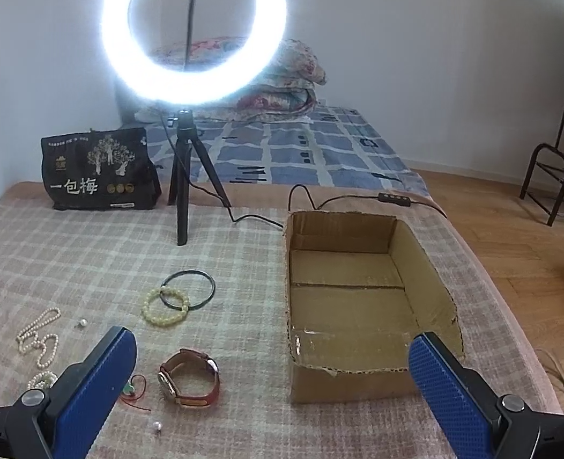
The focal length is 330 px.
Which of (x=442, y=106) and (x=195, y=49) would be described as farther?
(x=442, y=106)

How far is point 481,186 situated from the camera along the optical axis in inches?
67.74

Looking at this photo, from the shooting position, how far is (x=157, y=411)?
0.850 ft

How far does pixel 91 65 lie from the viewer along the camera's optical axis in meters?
0.882

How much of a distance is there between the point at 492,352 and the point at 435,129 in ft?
5.494

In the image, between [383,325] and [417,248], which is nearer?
[383,325]

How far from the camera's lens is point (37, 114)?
66.4 cm

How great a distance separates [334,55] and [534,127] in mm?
1393

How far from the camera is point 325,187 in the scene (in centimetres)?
69.0

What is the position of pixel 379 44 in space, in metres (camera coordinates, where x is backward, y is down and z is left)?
(-1.469, -0.959, -0.515)

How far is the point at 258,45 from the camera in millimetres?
390

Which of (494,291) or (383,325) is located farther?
(494,291)

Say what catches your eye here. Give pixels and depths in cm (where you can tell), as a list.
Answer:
- black bangle (190, 290)
- red-strapped watch (190, 379): 29.5 cm
- cardboard box (366, 290): 41.8 cm
- yellow bead bracelet (164, 306)
- loose pearl (157, 425): 24.4 cm

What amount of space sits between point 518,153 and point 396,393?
84.24 inches

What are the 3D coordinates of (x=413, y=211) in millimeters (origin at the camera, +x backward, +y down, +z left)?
(-632, -37, -267)

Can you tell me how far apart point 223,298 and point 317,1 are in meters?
1.578

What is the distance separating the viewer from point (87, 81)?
2.872ft

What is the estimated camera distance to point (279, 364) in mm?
319
